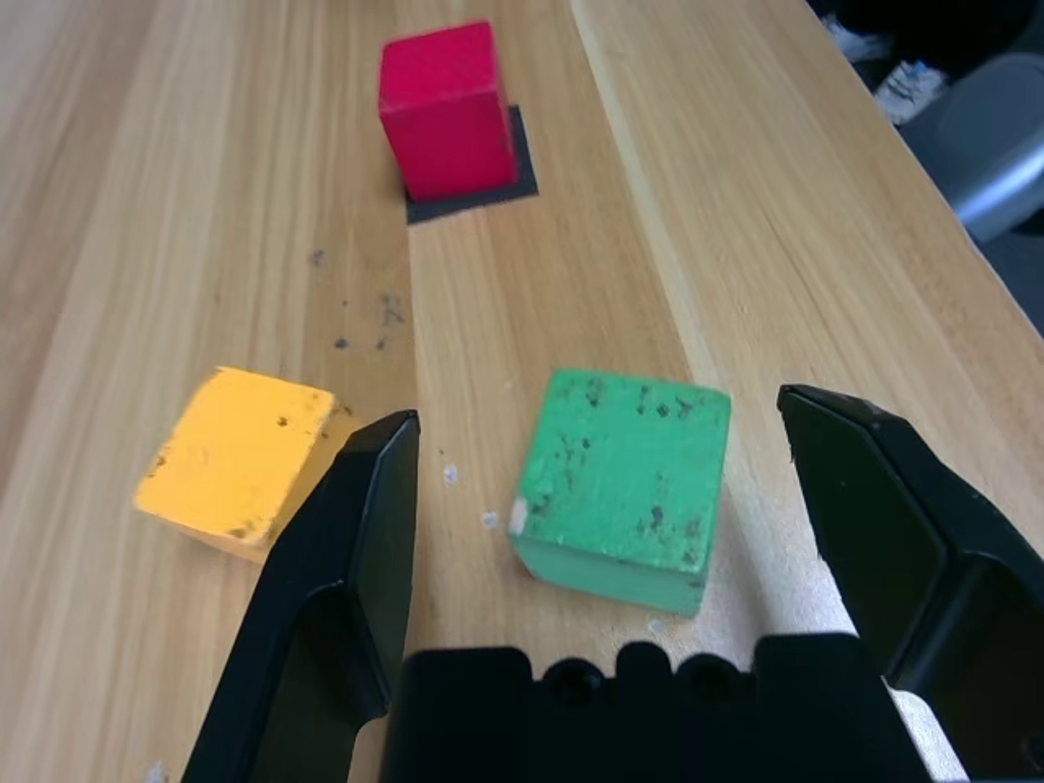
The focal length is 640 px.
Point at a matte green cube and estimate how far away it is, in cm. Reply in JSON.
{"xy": [622, 485], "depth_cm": 12.8}
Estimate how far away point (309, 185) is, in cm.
25.5
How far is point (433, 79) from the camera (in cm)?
20.9
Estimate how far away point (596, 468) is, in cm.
13.1
